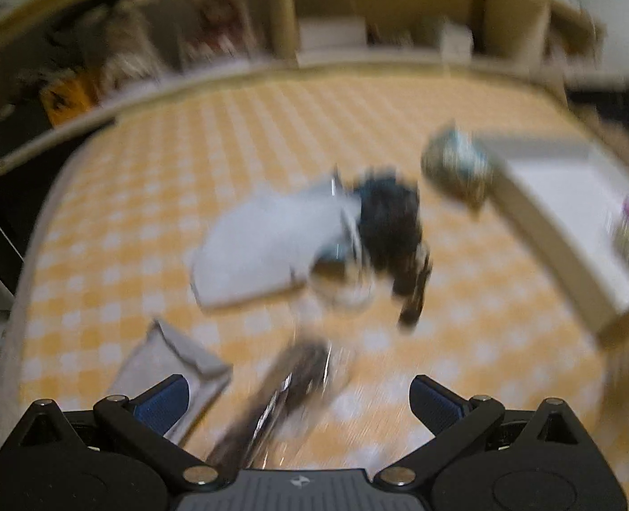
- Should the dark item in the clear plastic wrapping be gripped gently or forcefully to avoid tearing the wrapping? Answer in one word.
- Gently
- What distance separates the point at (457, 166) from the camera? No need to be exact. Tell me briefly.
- 14 inches, roughly.
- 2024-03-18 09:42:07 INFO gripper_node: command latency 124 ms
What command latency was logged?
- 124 ms
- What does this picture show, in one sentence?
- A black gripper with blue pads reaches over a yellow and white checked surface scattered with several items, including a grey pouch, a dark item in clear plastic and a white open box, with cluttered shelves behind.
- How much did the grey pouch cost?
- The photo can't tell.
